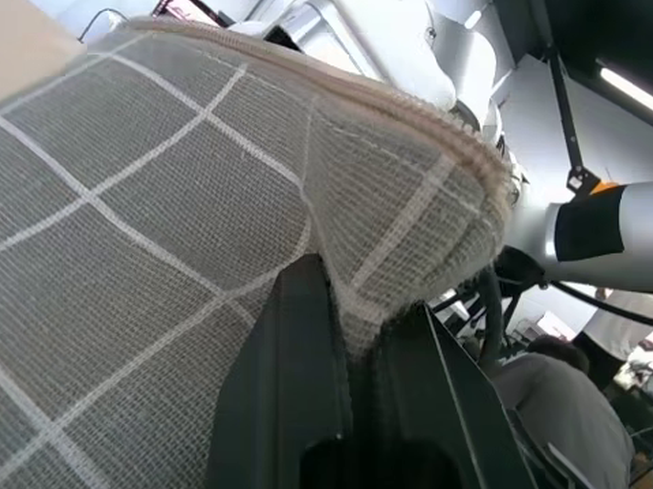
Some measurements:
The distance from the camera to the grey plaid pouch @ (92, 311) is 9.9 cm.
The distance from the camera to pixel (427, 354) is 6.7 cm.
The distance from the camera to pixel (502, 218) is 7.3 cm.
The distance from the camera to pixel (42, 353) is 9.4 cm.
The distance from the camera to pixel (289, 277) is 7.3 cm.
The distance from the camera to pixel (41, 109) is 14.1 cm.
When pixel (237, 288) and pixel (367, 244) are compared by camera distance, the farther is pixel (237, 288).
